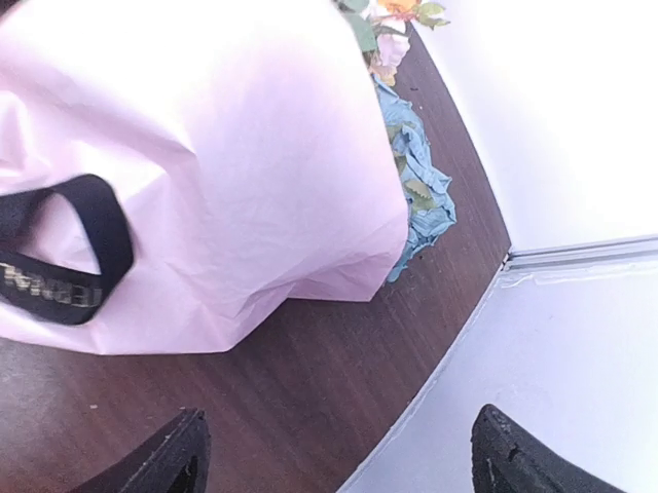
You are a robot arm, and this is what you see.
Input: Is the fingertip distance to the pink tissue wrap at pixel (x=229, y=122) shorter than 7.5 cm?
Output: Nope
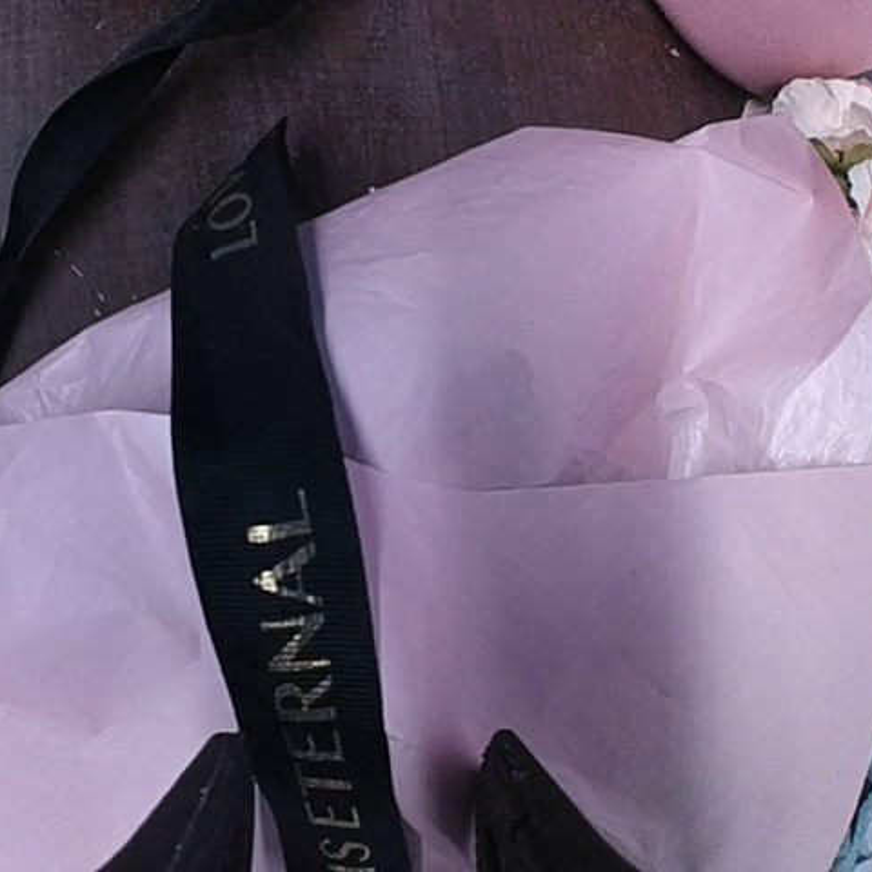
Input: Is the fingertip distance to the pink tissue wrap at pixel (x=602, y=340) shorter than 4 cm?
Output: Nope
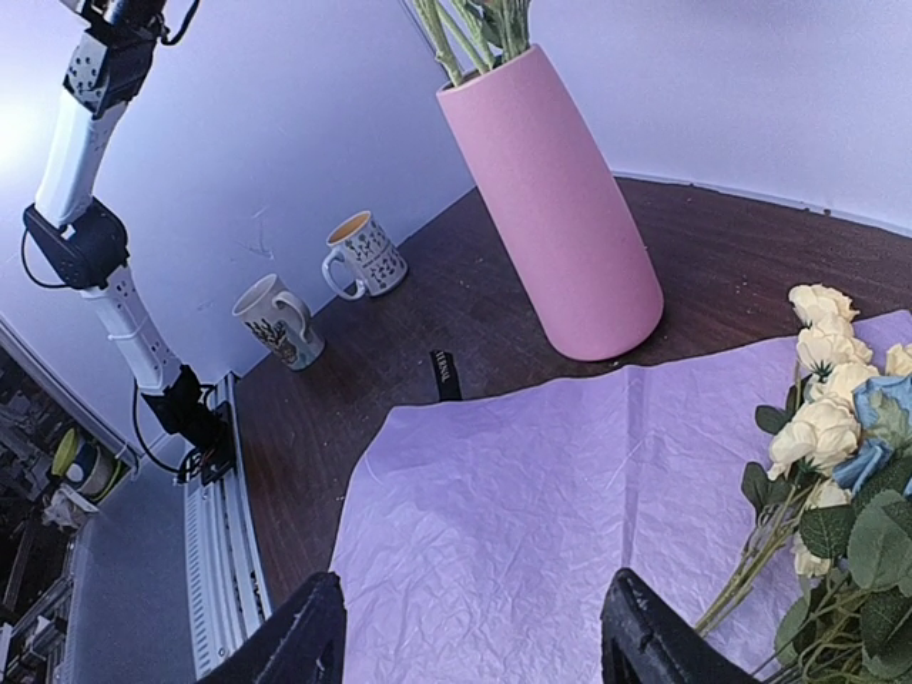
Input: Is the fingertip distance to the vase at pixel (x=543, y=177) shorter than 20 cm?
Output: Nope
